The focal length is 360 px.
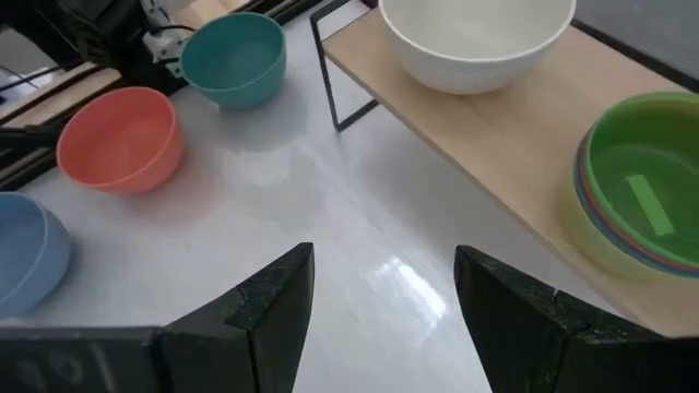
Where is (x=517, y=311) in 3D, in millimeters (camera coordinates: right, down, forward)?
(34, 23, 72)

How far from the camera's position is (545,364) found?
0.209 feet

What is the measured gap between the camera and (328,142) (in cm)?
51.3

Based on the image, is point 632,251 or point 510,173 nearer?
point 632,251

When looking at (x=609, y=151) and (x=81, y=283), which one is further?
(x=81, y=283)

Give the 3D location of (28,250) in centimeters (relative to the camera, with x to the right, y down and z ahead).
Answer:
(-42.2, 6.9, 45.8)

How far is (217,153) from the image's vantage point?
1.708ft

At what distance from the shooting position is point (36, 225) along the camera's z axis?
0.456 m

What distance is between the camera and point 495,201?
0.289 meters

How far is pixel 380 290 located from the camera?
1.354 feet

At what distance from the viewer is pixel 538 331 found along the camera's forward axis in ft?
0.213

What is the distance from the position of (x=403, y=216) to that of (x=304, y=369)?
21.3cm

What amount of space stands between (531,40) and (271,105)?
36.9cm

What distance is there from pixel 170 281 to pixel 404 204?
31.2 cm

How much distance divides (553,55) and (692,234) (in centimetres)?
19.3

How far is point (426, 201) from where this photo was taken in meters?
0.457

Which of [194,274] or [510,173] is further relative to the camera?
[194,274]
